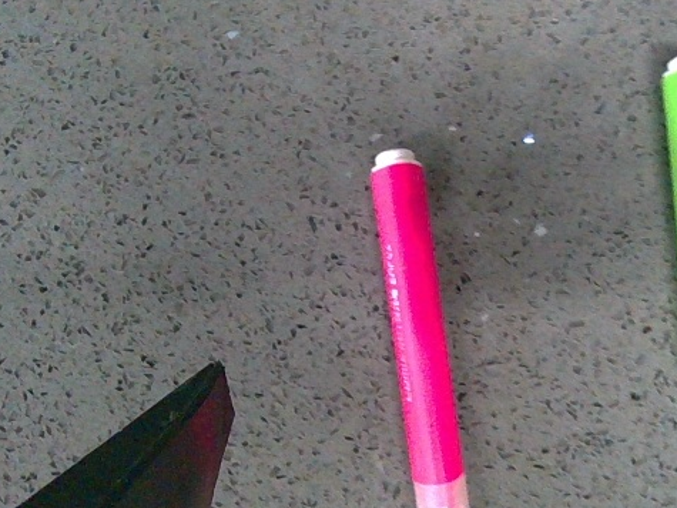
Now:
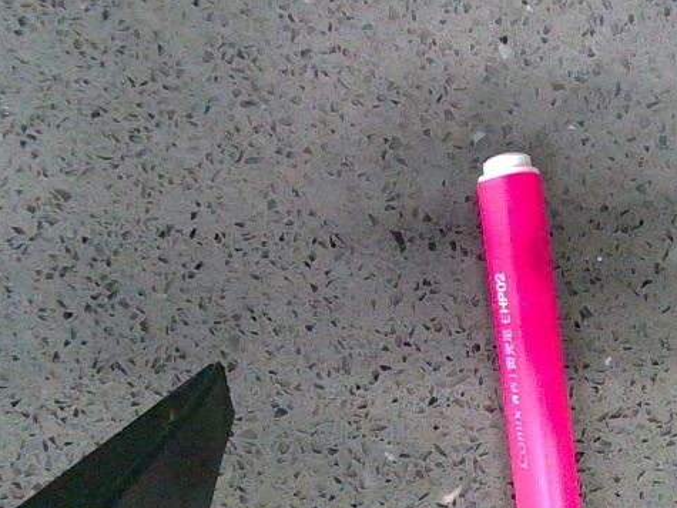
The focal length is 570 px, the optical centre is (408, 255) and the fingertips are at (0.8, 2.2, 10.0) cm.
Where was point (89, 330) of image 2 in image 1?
[60, 301]
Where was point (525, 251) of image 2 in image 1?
[409, 230]
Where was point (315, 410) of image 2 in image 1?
[244, 362]
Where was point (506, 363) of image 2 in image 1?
[395, 322]
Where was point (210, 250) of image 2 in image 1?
[158, 234]
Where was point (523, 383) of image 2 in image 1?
[408, 339]
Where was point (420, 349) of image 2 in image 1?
[329, 310]
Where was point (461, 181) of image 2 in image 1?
[361, 174]
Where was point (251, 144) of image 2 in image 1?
[191, 148]
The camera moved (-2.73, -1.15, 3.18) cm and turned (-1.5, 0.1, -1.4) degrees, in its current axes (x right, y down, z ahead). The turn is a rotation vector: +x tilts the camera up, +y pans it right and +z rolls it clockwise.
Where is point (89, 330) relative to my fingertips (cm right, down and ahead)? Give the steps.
Same point in image 1: (60, 301)
Lens distortion: small
Without the rotation = (60, 301) rotated by (1.5, -0.1, 1.4) degrees = (58, 278)
Parallax in y = 278 − 330 = -52 px
Pixels from centre = 278 − 255 = 23 px
Depth = (focal length × move down − pixels from centre × move ahead) ÷ parallax = (570 × (-1.15) − 23 × 3.18) ÷ (-52) = (-655.5 − 73.14) ÷ (-52) = -728.64 ÷ (-52) = 14.0 cm
Right of the camera = (x − centre x) × depth ÷ focal length = (89 − 408) × 14.0 ÷ 570 = -7.8 cm
Down from the camera = (y − centre y) × depth ÷ focal length = (330 − 255) × 14.0 ÷ 570 = 1.8 cm
From the fingertips = (right, down, depth) − fingertips = (-7.8, 1.8, 14.0) − (0.8, 2.2, 10.0) = (-8.6, -0.4, 4.0) cm
Is that point where the fingertips would close? no
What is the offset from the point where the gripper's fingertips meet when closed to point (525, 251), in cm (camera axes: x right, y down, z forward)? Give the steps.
Same point in image 1: (409, 230)
Lens distortion: small
Without the rotation = (409, 230) rotated by (1.5, -0.1, 1.4) degrees = (409, 215)
Parallax in x = 409 − 525 = -116 px
Pixels from centre = 409 − 408 = 1 px
Depth = (focal length × move right − pixels from centre × move ahead) ÷ parallax = (570 × (-2.73) − 1 × 3.18) ÷ (-116) = (-1556.1 − 3.18) ÷ (-116) = -1559.28 ÷ (-116) = 13.4 cm
Right of the camera = (x − centre x) × depth ÷ focal length = (525 − 408) × 13.4 ÷ 570 = 2.8 cm
Down from the camera = (y − centre y) × depth ÷ focal length = (251 − 255) × 13.4 ÷ 570 = -0.1 cm
From the fingertips = (right, down, depth) − fingertips = (2.8, -0.1, 13.4) − (0.8, 2.2, 10.0) = (2.0, -2.3, 3.4) cm
Is that point where the fingertips would close? no
